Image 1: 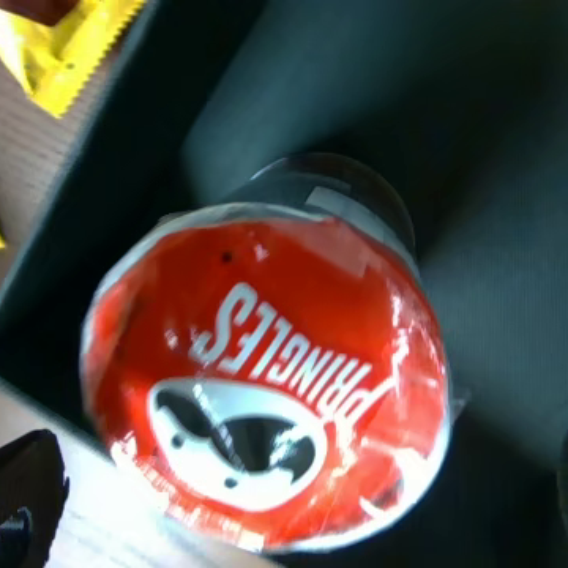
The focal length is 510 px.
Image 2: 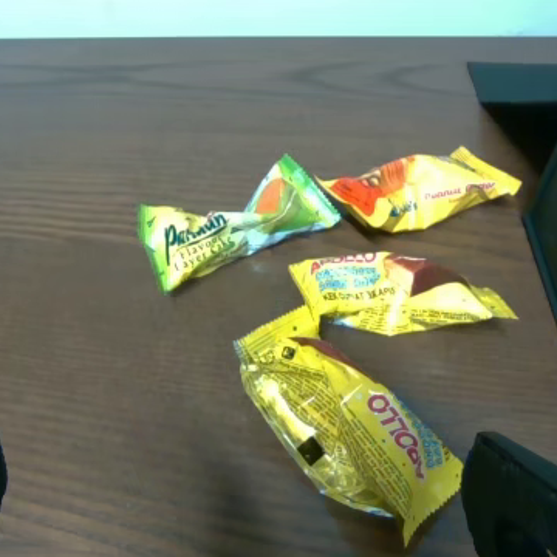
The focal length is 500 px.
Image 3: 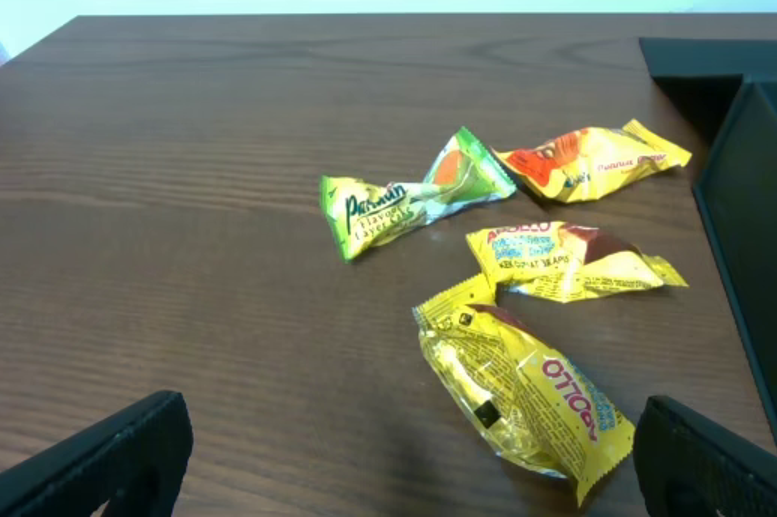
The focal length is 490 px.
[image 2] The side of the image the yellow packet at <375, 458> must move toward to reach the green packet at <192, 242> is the left.
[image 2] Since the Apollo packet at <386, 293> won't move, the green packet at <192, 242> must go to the right in the image to meet it.
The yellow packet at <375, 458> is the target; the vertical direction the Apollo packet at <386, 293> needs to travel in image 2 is down.
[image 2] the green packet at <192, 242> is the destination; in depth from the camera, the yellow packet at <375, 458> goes farther
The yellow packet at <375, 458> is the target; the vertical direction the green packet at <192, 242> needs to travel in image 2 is down.
